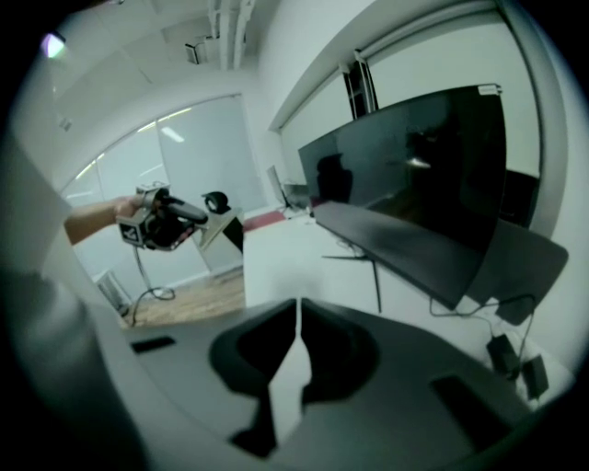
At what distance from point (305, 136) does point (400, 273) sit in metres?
1.337

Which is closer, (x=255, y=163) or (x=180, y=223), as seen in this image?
(x=180, y=223)

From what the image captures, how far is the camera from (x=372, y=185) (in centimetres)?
27.9

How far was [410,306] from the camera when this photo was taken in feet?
0.963

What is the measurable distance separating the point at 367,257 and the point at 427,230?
331 mm

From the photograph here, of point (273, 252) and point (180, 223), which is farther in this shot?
point (273, 252)

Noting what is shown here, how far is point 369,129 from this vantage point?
0.217m

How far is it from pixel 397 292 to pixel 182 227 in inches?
23.06

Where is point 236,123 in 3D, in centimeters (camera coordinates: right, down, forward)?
(-82.5, -142.7, 146.5)

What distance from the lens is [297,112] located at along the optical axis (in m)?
1.103

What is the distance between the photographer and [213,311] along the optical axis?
129.5 cm

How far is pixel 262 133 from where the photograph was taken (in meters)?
1.609

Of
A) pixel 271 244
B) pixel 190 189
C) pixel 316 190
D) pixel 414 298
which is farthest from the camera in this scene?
pixel 190 189

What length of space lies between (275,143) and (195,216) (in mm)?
1878

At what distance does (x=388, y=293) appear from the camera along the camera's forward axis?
35.5 centimetres

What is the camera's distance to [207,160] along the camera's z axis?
4.892 feet

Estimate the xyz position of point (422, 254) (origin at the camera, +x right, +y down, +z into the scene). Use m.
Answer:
(0.242, 0.044, 0.216)

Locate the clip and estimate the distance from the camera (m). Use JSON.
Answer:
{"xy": [169, 224], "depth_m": 0.226}
